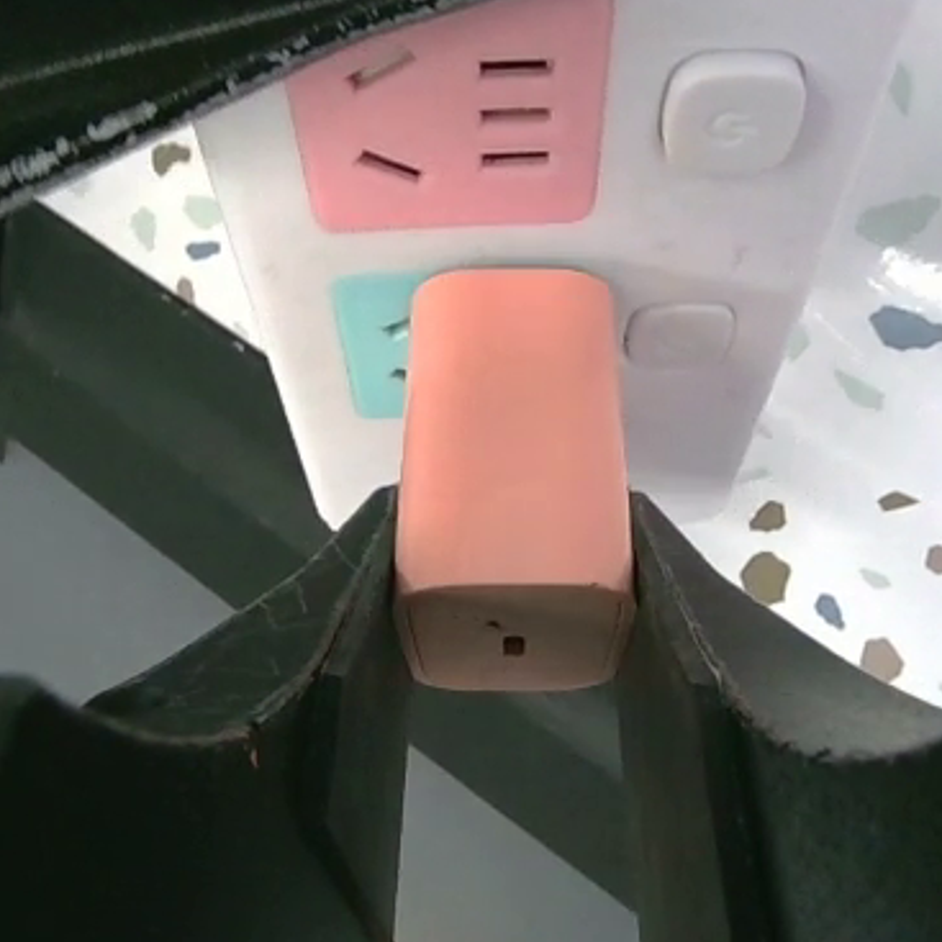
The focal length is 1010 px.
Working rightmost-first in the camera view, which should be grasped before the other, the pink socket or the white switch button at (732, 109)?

The white switch button

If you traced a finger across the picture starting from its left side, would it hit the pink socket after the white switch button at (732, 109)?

No

